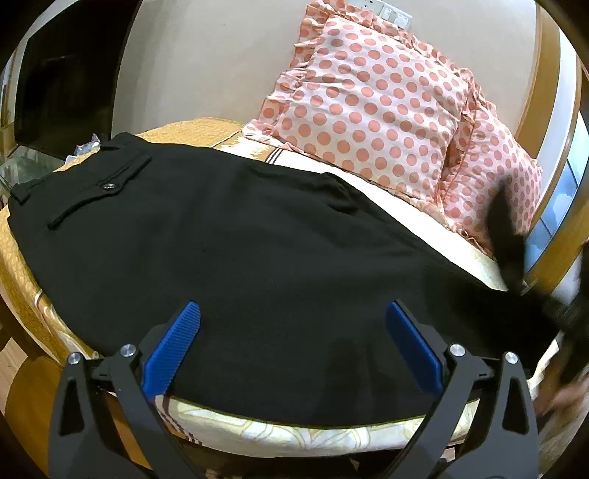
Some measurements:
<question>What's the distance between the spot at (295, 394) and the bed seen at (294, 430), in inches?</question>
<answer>It comes to 0.8 in.</answer>
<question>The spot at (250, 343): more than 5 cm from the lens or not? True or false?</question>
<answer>True</answer>
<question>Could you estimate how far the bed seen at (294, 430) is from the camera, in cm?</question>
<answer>It's roughly 8.1 cm from the lens.</answer>
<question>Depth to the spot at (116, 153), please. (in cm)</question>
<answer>17.5 cm from the camera.</answer>
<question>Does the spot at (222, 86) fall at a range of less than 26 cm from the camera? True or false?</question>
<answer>False</answer>
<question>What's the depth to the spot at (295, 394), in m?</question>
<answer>It's about 0.093 m away.</answer>
